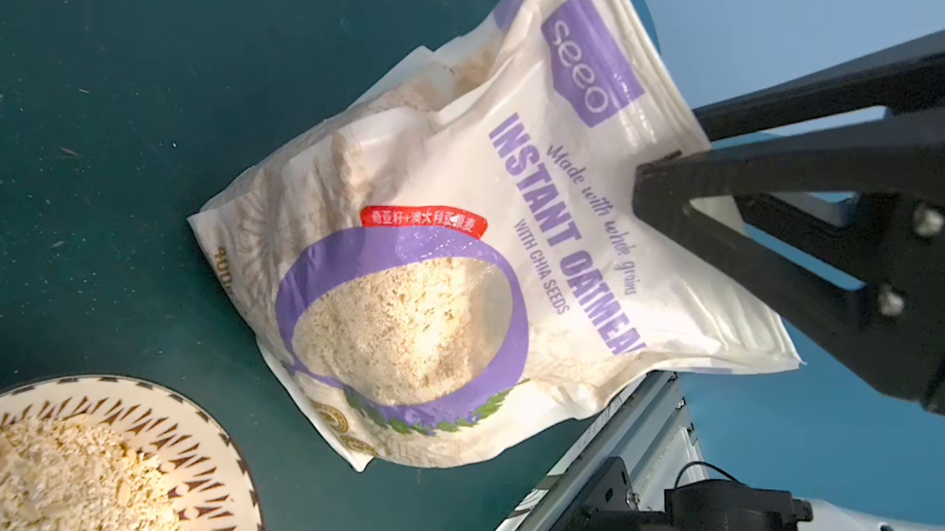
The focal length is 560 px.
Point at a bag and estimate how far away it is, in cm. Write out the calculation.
Pixel: (456, 290)
Edge pixels: (388, 73), (575, 417)
Size in pixels = √((575 - 388)² + (417 - 73)²) = 392 px
Physical size ≈ 13.1 cm
Distance = focal length · physical size / size in pixels = 560 · 13.1 / 392 = 18.7 cm
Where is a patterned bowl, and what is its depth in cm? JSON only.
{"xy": [166, 425], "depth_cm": 17.9}
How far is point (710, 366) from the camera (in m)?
0.181
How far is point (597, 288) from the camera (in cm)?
17.5
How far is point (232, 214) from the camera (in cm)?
22.5
